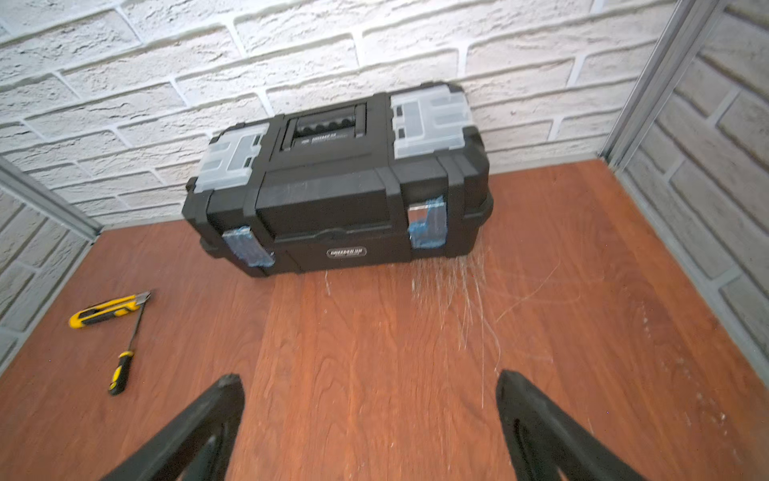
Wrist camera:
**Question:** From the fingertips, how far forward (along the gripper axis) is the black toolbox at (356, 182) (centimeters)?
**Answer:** approx. 24.3 cm

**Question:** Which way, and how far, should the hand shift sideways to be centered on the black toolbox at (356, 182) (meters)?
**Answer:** left 0.023 m

